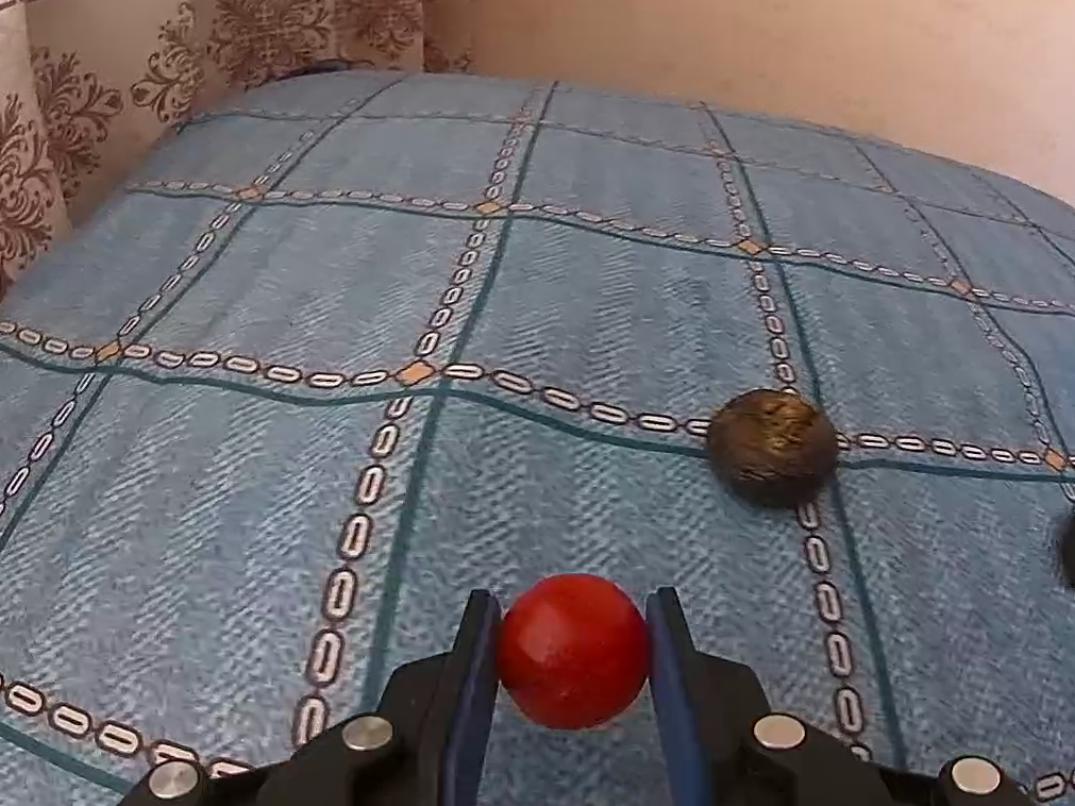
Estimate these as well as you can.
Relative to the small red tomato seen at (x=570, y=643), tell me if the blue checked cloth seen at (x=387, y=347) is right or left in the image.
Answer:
Left
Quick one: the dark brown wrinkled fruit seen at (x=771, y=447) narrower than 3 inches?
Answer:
Yep
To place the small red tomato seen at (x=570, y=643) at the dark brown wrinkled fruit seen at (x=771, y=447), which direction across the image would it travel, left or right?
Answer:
Right
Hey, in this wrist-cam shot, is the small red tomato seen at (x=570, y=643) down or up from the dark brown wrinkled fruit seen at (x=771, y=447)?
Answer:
Down
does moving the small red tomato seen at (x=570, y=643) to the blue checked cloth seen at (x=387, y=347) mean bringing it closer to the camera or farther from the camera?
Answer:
Farther
